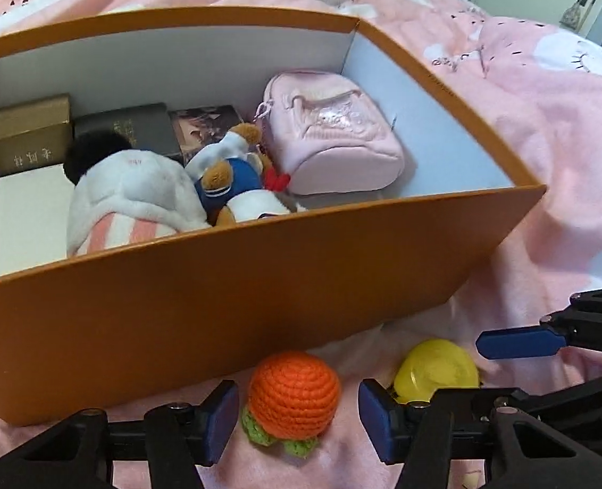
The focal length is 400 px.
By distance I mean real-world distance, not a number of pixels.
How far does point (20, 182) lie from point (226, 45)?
0.174 metres

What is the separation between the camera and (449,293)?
24.8 centimetres

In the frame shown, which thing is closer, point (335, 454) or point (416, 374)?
point (335, 454)

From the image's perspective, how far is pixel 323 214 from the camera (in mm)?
121

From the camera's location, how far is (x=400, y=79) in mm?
272

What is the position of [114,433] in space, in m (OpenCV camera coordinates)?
(-0.047, 0.046, 0.083)

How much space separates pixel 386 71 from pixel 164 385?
264 millimetres

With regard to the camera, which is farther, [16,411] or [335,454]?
[335,454]

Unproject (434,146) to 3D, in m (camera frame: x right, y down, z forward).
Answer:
(0.091, -0.069, 0.258)

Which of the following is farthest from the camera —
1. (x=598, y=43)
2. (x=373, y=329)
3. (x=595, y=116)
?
(x=598, y=43)

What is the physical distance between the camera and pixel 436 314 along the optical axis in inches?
10.20

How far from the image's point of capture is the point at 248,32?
0.269 metres

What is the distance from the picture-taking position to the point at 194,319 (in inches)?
5.42

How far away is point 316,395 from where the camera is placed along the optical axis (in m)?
0.154

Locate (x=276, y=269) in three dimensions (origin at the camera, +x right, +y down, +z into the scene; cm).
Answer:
(-0.8, 0.9, 13.5)

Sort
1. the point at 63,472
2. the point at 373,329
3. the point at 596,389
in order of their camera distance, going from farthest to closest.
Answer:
the point at 373,329 → the point at 596,389 → the point at 63,472

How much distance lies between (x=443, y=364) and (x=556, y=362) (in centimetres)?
8.0

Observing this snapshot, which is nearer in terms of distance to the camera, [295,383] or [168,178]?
[295,383]

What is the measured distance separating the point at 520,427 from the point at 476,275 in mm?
187

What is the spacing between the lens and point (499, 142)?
20.9 cm

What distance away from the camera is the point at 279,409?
152 mm

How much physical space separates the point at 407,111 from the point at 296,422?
22.6 centimetres

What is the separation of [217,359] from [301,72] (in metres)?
0.247
